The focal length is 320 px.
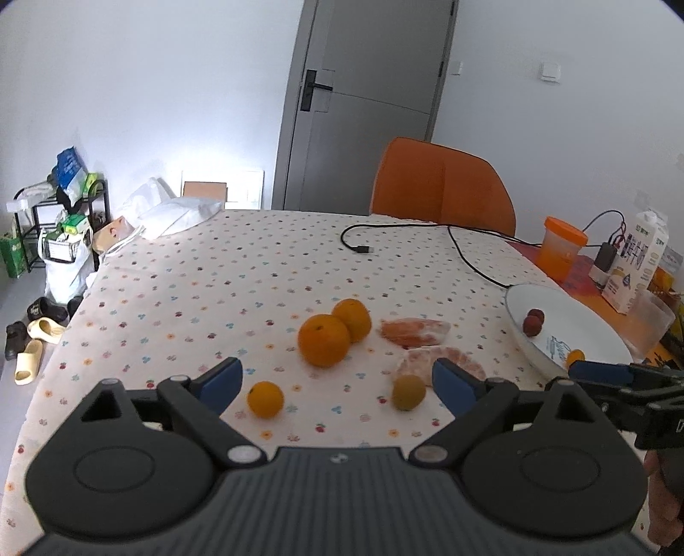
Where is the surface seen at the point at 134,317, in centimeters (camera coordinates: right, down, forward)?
(-19.1, 3.0, 25.3)

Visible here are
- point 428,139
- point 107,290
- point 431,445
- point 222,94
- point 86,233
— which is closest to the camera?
point 431,445

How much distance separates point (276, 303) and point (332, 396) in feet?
0.410

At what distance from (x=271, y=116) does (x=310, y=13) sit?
2.061ft

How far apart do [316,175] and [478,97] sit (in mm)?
991

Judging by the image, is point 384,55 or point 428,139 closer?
point 384,55

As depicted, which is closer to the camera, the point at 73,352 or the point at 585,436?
the point at 585,436

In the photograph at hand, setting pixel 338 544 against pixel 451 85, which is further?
pixel 451 85

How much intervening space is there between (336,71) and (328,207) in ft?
2.601

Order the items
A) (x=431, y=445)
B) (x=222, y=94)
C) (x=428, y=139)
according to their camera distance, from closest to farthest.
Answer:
(x=431, y=445), (x=222, y=94), (x=428, y=139)

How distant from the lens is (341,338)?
0.800ft

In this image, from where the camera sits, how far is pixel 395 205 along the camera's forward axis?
2.506ft

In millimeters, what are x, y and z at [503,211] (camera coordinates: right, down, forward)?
(490, -221, 836)

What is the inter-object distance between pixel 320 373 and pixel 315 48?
168.6 cm

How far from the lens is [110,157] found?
1.317m

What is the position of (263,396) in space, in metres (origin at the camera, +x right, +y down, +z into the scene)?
(-0.049, 0.072, 0.195)

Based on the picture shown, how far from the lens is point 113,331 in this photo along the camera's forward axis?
232 mm

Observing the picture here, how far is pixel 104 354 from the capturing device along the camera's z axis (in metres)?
0.207

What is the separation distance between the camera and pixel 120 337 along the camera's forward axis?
229mm

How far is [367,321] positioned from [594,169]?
1.055 m

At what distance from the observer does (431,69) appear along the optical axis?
1.495 metres

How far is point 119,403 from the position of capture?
6.6cm

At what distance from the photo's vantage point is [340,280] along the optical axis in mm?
377
